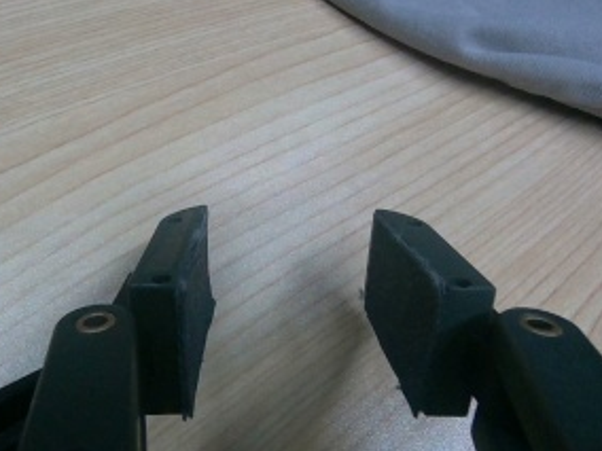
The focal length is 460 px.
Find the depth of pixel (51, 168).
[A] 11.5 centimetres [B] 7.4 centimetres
A
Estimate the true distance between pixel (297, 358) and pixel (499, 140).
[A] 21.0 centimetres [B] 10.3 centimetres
B
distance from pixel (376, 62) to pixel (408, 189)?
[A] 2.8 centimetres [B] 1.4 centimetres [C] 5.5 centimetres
C
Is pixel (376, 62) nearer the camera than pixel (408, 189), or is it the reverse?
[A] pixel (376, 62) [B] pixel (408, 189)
B
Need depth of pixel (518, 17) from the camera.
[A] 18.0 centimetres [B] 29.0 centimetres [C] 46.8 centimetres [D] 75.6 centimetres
A
